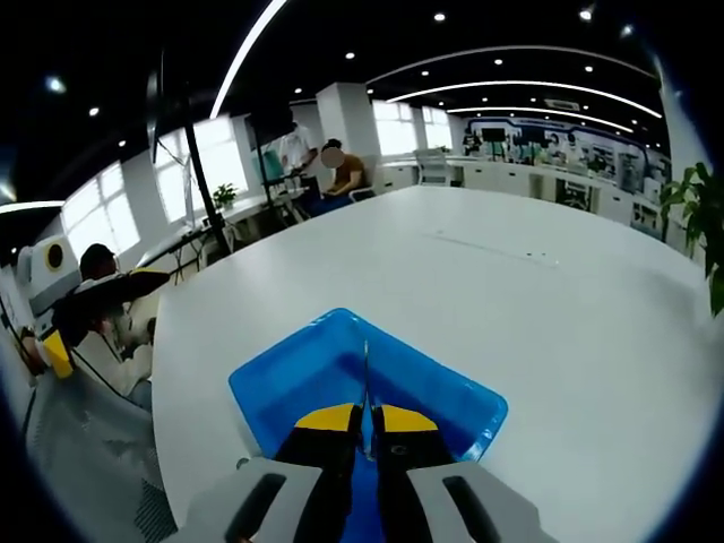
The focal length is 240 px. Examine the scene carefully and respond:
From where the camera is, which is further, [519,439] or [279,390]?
[279,390]

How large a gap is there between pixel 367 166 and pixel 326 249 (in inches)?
75.40

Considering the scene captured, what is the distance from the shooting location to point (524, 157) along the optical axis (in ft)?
11.508

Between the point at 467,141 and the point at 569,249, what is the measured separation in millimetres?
5289

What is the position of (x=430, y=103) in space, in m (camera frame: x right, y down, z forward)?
(1.682, -4.822, 4.619)

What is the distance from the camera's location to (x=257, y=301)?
367 millimetres

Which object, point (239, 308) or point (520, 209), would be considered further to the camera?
point (520, 209)

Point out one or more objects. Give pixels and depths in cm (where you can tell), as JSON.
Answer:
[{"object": "tweezers", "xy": [365, 368]}, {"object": "blue container", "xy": [306, 368], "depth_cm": 20.8}]

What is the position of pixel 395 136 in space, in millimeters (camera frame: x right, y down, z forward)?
(689, -3520, 4631)

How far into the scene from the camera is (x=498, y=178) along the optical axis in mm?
1956

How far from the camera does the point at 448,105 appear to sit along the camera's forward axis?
4.695 metres

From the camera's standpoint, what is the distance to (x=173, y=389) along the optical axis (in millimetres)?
213

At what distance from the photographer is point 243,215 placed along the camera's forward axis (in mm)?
1778

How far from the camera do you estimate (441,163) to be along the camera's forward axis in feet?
7.766

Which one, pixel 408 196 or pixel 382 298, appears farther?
pixel 408 196

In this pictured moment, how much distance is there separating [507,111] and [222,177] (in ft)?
21.388

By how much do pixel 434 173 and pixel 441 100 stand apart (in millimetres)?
3930

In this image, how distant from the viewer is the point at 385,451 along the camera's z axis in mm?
64
